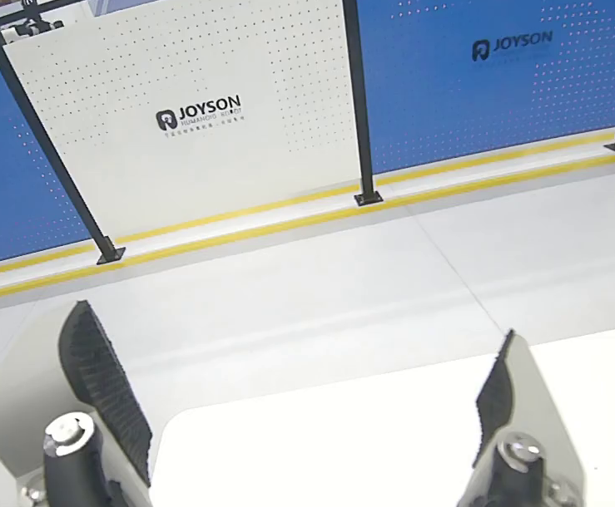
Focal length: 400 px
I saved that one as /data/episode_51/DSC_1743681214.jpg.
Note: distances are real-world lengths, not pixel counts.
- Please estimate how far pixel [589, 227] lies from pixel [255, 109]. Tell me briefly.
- 5.1 ft
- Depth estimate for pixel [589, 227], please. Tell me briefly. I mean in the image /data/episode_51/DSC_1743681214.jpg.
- Estimated at 5.4 ft.
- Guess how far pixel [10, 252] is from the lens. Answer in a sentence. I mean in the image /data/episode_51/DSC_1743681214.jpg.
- I'd say 7.1 ft.
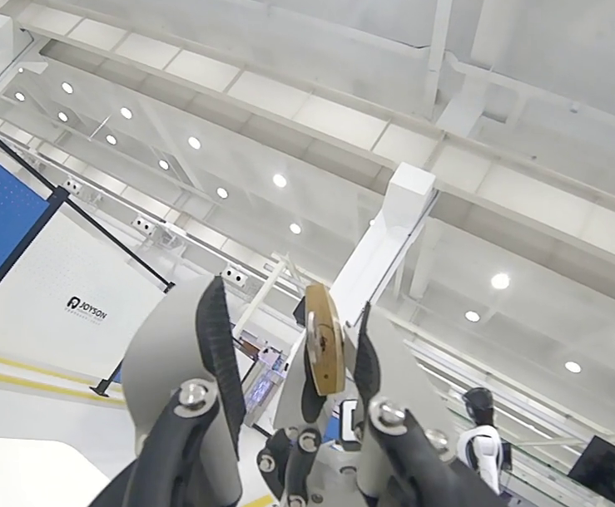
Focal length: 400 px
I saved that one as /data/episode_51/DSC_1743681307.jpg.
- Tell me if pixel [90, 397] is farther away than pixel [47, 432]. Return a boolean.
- true
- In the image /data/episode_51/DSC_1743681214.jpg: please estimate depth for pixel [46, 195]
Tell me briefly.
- 6.7 ft or so.
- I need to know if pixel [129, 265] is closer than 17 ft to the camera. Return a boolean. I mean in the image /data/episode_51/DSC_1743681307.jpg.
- true
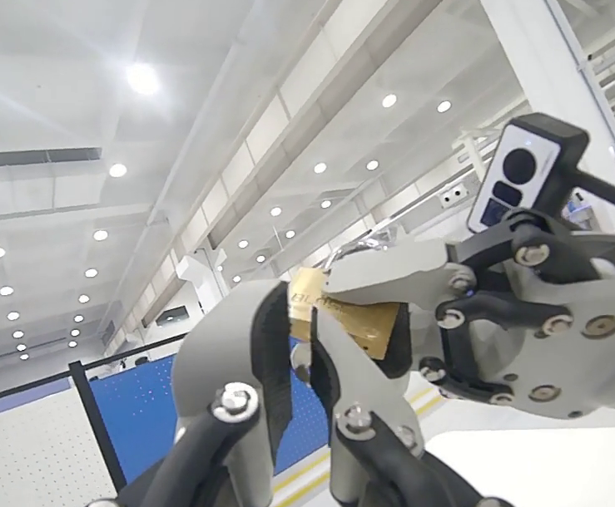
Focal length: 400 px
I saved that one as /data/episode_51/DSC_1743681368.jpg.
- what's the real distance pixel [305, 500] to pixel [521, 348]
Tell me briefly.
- Straight line: 7.4 ft.
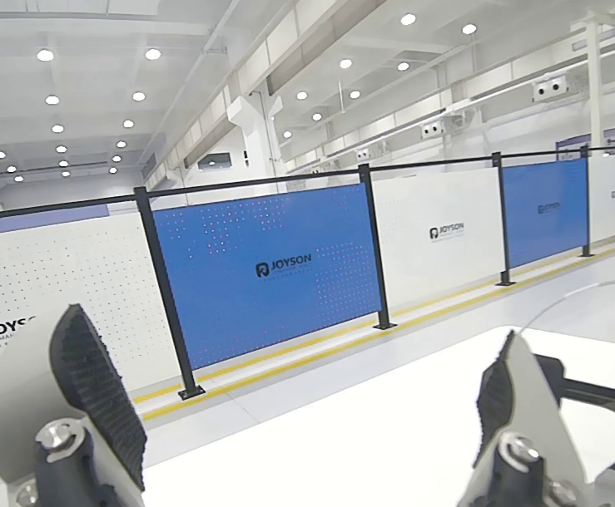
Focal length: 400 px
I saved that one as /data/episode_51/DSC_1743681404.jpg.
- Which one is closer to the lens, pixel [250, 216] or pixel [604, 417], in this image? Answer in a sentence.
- It's pixel [604, 417].
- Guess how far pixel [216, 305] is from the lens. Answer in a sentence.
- It's 7.6 ft away.
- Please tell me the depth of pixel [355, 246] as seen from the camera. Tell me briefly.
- Estimated at 9.2 ft.
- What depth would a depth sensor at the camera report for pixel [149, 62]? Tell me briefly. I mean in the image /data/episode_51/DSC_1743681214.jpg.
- Depth: 6.0 ft.
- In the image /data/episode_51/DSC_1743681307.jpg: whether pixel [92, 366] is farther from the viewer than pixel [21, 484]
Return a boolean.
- true
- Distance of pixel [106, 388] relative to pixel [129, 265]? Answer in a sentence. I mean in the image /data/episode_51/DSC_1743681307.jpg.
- My estimate is 3.9 ft.
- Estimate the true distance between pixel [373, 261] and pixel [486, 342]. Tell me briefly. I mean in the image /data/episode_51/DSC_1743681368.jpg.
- Straight line: 0.2 ft.
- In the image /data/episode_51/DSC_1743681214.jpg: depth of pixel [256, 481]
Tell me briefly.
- Depth: 1.2 ft.
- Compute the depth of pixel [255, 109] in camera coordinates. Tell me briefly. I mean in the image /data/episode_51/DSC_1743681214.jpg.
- About 6.5 ft from the camera.
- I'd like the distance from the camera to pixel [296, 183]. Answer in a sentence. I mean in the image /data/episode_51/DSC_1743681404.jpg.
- I'd say 9.0 ft.
